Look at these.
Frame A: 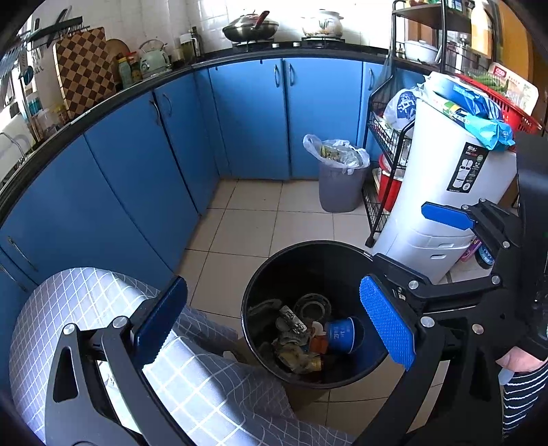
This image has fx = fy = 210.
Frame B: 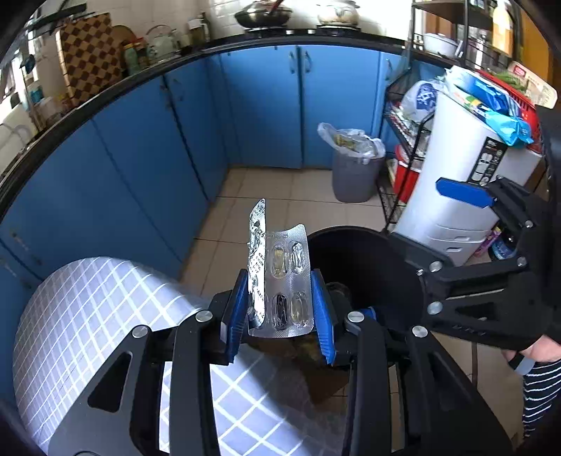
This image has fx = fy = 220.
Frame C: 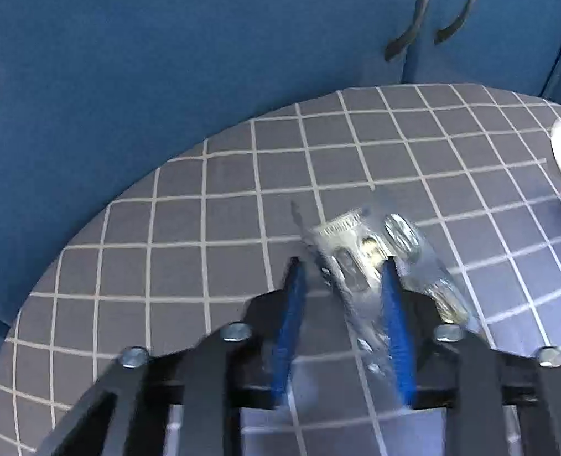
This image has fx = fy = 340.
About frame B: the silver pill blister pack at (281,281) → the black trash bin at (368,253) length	28.5 cm
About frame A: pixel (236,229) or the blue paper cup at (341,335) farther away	pixel (236,229)
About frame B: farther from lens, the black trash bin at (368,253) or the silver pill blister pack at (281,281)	the black trash bin
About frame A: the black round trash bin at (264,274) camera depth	31.1 cm
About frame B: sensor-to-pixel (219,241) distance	100.2 cm
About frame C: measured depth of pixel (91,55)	11.2 cm
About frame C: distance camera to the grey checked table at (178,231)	15.2 cm
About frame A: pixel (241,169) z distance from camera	128.3 cm
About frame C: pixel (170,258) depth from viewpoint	14.5 cm
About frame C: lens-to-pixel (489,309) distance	11.9 cm
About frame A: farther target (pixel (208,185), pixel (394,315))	pixel (208,185)
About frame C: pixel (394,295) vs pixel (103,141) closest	pixel (394,295)
